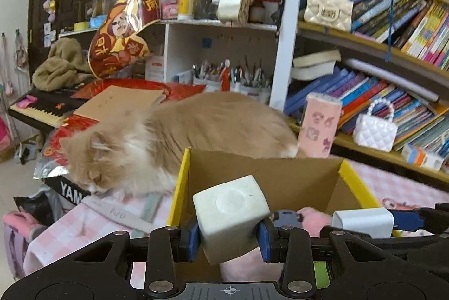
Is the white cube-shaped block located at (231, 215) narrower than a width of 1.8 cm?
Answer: No.
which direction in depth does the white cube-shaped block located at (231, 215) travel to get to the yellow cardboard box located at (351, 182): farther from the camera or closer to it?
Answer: farther
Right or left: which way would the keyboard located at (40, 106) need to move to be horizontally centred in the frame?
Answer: right
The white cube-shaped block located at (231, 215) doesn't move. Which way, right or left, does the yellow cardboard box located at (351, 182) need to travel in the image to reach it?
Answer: left
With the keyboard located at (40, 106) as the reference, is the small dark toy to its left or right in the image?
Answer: right
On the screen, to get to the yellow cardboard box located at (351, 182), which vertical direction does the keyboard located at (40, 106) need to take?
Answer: down
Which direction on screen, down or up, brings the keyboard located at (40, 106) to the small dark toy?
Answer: down
